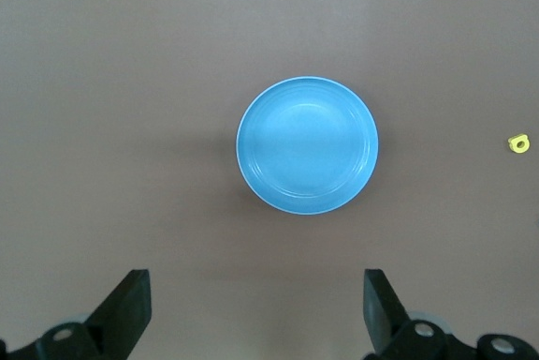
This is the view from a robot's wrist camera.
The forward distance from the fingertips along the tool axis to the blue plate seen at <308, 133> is 35.9 cm.
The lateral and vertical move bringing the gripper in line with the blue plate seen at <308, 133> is 4.9 cm right and 4.0 cm up.
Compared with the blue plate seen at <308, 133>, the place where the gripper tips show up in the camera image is lower.
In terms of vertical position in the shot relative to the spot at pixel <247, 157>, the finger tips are further down.
